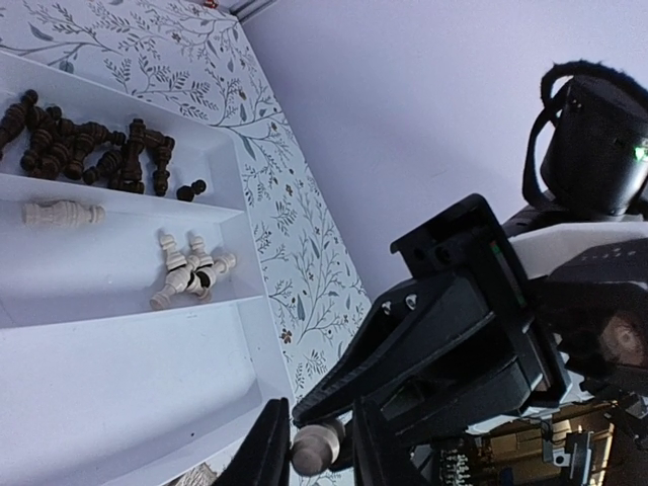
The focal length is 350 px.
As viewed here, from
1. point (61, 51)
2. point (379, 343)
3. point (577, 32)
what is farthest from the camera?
point (577, 32)

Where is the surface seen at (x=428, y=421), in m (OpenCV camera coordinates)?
(0.038, 0.064, 0.106)

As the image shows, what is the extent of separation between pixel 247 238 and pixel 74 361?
185 mm

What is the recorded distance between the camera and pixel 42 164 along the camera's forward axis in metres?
0.164

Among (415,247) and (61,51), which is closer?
(415,247)

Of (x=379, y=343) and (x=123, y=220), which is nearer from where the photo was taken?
(x=379, y=343)

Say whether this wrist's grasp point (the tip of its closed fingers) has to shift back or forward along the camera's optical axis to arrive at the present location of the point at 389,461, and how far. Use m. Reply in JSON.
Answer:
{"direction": "back", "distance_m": 0.033}

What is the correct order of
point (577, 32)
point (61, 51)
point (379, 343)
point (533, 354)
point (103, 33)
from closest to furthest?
point (533, 354) < point (379, 343) < point (61, 51) < point (103, 33) < point (577, 32)

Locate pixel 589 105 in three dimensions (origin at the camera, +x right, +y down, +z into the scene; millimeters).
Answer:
(117, -58, 111)

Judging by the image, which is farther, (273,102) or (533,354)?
(273,102)

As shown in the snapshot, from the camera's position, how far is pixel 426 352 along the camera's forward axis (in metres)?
0.110

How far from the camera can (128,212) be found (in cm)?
23.2

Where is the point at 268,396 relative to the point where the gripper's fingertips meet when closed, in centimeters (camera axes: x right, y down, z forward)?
(-4.9, 9.6, 20.4)

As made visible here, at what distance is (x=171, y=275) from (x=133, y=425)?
11.4cm

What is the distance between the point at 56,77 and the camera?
0.165 m

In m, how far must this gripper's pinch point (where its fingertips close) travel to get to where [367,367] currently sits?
0.024

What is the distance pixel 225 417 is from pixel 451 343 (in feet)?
0.718

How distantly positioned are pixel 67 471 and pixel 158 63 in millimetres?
364

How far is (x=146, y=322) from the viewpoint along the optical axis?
0.220 m

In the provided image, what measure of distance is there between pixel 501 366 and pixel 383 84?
0.523 meters

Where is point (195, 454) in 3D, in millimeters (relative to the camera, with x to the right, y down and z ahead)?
(-84, 145, 191)

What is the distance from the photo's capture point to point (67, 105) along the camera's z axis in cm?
19.4

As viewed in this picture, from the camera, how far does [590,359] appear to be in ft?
0.247

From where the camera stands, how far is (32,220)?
0.156 m

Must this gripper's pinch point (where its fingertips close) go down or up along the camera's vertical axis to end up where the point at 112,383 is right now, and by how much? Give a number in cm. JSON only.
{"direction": "down", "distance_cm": 4.1}

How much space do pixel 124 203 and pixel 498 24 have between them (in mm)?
580

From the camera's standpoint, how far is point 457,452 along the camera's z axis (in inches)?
32.33
